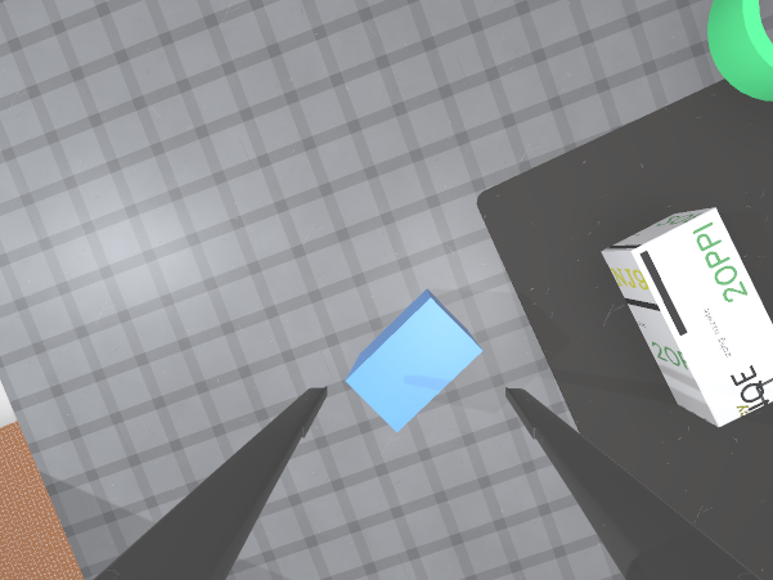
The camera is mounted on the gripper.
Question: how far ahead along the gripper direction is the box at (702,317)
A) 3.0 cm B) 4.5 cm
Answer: B

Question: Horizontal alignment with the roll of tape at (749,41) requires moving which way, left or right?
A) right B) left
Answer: A

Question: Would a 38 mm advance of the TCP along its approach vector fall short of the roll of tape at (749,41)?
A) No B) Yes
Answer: B

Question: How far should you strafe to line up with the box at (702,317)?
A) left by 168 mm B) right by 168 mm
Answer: B

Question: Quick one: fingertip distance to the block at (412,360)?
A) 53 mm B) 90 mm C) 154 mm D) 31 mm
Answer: D

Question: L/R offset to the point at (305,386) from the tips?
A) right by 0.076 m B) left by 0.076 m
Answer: B

